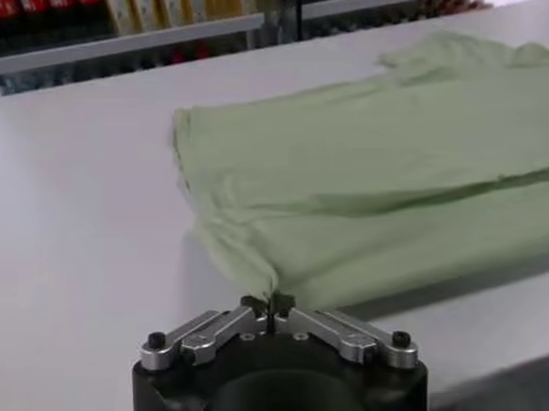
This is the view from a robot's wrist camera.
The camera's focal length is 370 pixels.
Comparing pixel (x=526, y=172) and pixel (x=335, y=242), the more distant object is pixel (x=526, y=172).
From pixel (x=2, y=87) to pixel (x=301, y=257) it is 1.343m.
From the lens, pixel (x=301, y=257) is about 0.258m away.
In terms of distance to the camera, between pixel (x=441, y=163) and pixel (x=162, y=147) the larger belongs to pixel (x=162, y=147).
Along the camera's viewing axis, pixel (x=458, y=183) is 0.326m out.
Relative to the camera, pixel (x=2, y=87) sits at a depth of 1.143m.
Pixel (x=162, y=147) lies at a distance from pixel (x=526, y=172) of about 0.357m.
